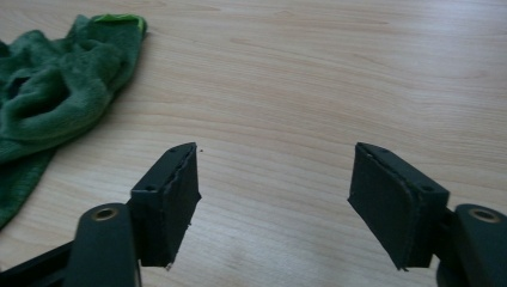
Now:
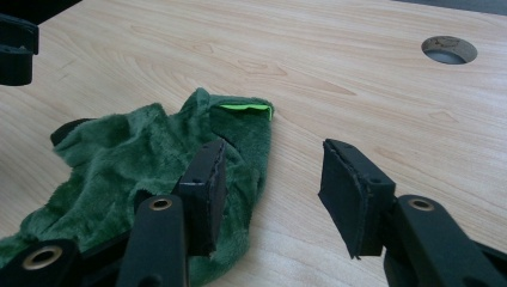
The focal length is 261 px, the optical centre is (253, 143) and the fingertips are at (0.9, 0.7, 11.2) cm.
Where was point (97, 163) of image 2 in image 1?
out of view
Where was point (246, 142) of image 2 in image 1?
[114, 39]
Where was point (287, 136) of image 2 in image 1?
[161, 43]
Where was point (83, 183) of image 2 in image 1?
out of view
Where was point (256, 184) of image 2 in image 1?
[118, 62]
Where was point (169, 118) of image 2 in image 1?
[50, 41]
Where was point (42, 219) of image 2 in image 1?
out of view
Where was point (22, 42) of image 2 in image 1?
out of view
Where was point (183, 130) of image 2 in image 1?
[65, 49]
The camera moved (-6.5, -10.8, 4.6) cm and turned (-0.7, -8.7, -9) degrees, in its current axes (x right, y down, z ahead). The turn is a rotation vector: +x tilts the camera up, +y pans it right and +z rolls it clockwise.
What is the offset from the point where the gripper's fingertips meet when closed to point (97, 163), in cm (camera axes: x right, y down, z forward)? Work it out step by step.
In image 1: out of view, so can't triangulate
Estimated depth ≈ 19.1 cm
Right of the camera = (x - centre x) * depth / focal length = (97 - 253) * 19.1 / 261 = -11.4 cm
Down from the camera = (y - centre y) * depth / focal length = (163 - 143) * 19.1 / 261 = 1.5 cm
From the fingertips = (right, down, depth) - fingertips = (-11.4, 1.5, 19.1) - (0.9, 0.7, 11.2) = (-12.3, 0.8, 7.9) cm
Between the fingers? no
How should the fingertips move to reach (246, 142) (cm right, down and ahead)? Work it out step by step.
In image 1: (114, 39)
Lens distortion: small
Without the rotation = (114, 39) rotated by (0.7, 8.7, 9) degrees = (177, 25)
Parallax in y = 25 - 142 = -117 px
Pixels from centre = 25 - 143 = -118 px
Depth = (focal length * move down - pixels from centre * move ahead) / parallax = (261 * (-10.8) - (-118) * 4.6) / (-117) = (-2818.8 - (-542.8)) / (-117) = -2276 / (-117) = 19.5 cm
Right of the camera = (x - centre x) * depth / focal length = (246 - 253) * 19.5 / 261 = -0.5 cm
Down from the camera = (y - centre y) * depth / focal length = (142 - 143) * 19.5 / 261 = -0.1 cm
From the fingertips = (right, down, depth) - fingertips = (-0.5, -0.1, 19.5) - (0.9, 0.7, 11.2) = (-1.4, -0.8, 8.3) cm
Between the fingers? no
